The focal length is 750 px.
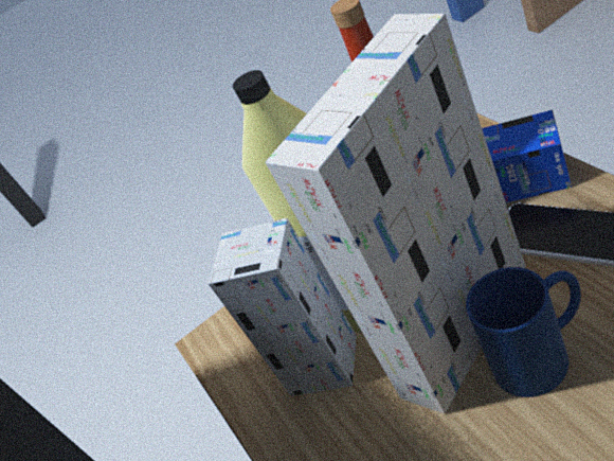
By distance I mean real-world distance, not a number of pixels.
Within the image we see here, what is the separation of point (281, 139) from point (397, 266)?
162mm

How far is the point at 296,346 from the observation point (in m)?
0.739

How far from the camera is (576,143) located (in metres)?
1.812

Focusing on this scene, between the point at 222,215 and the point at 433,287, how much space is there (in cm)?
159.4

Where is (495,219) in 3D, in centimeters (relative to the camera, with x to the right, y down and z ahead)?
(18.6, -1.0, 72.5)

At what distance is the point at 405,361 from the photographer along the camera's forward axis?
669 mm

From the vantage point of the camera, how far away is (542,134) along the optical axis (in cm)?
83.1

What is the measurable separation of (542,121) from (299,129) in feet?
1.317

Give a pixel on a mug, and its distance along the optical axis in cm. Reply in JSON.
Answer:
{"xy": [530, 344], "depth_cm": 63.3}

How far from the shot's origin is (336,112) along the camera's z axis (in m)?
0.559

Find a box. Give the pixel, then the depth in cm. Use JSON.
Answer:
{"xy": [402, 202], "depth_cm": 59.9}

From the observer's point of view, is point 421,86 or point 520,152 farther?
point 520,152

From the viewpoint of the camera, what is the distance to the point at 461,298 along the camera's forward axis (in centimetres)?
69.6

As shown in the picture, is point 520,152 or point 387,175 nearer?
point 387,175

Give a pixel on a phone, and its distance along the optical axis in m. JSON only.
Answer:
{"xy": [574, 233], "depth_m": 0.788}

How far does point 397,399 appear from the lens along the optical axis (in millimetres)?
743

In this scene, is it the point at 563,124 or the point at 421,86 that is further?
the point at 563,124

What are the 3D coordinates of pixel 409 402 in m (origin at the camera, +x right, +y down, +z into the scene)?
(0.101, 0.169, 0.735)

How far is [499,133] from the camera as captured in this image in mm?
863

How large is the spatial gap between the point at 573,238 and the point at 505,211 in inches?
4.01
